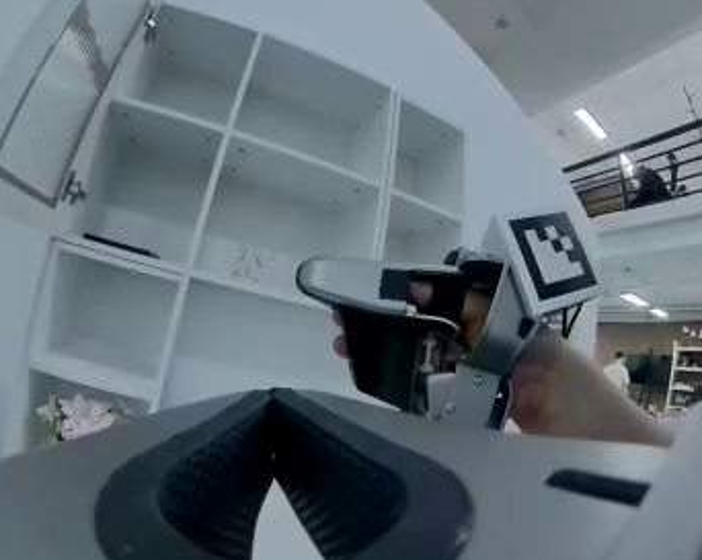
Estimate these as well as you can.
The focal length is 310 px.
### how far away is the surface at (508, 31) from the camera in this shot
It's roughly 3.691 m from the lens.

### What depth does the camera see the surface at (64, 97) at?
Estimated at 0.291 m.

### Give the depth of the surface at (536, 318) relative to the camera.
Roughly 0.169 m.

